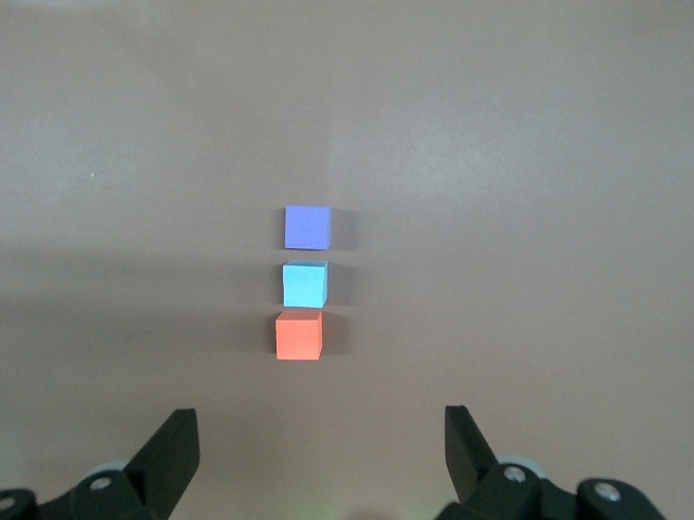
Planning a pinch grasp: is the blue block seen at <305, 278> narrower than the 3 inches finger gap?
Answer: Yes
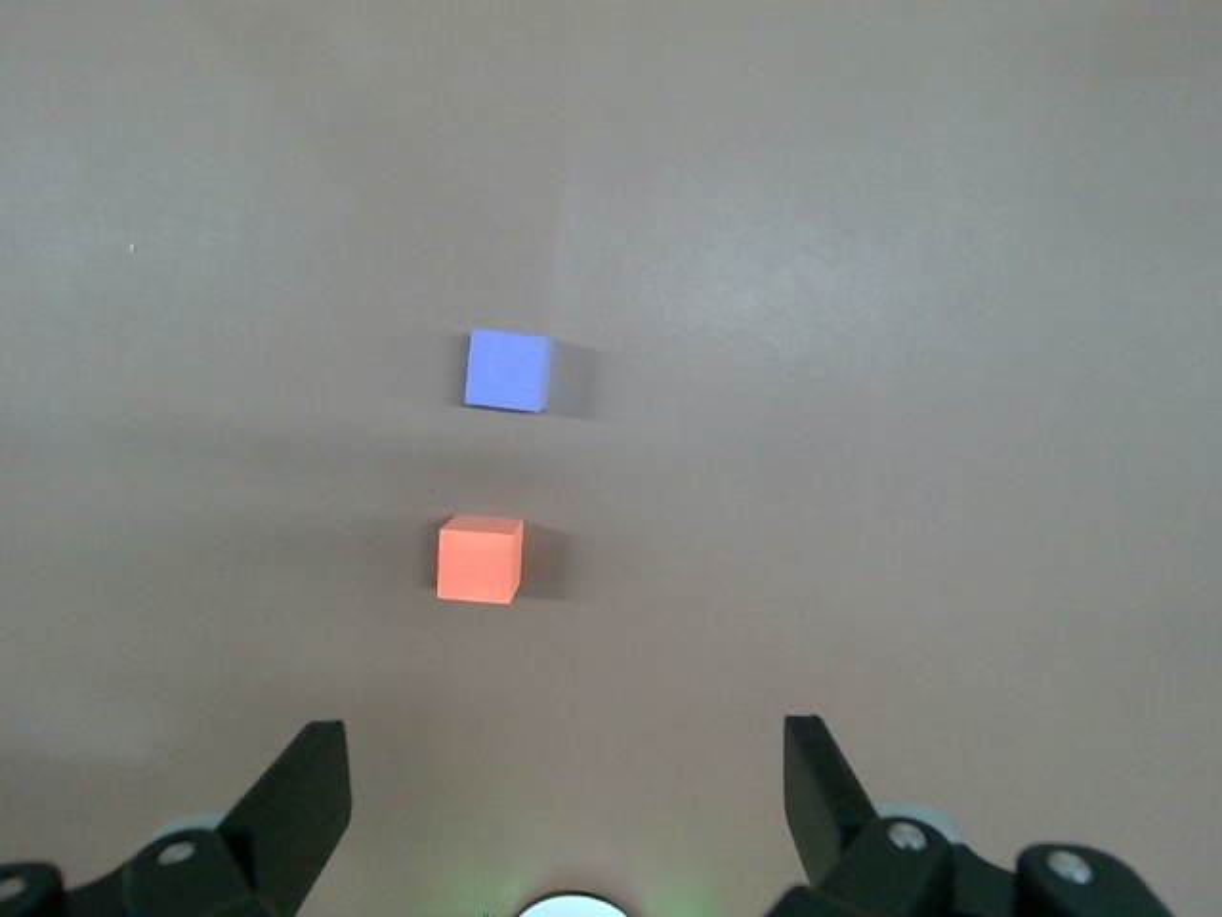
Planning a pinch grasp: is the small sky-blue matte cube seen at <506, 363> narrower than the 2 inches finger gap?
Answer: No
